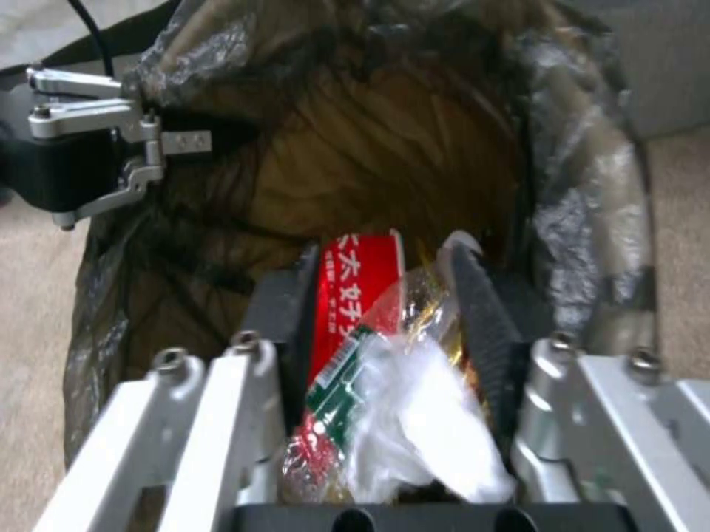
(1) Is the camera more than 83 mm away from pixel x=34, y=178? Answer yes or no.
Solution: yes
